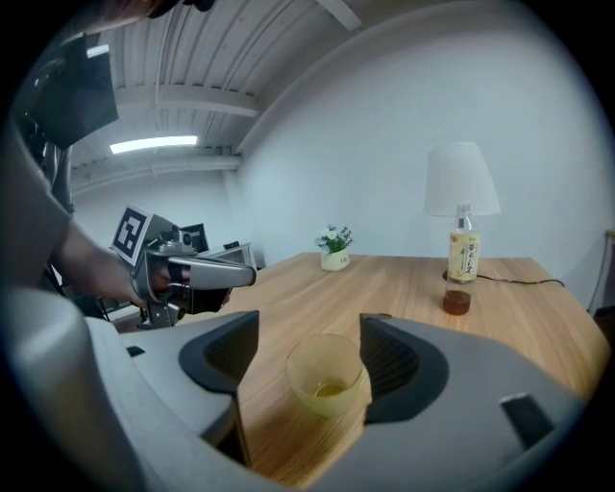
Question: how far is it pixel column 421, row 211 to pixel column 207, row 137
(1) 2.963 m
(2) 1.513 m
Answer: 1

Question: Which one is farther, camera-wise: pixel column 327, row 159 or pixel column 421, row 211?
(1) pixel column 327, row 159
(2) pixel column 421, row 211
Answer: 1

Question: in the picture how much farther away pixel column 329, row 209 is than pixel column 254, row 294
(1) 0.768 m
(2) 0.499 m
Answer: 1

